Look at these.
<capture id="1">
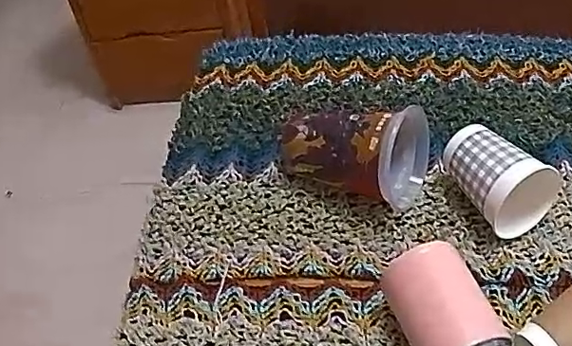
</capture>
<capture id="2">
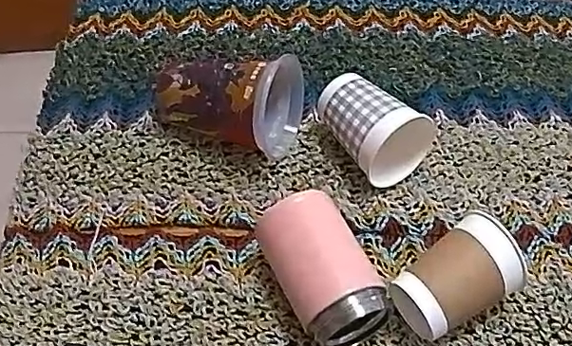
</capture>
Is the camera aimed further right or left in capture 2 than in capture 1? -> right
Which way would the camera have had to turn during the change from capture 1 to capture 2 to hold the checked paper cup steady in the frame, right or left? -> left
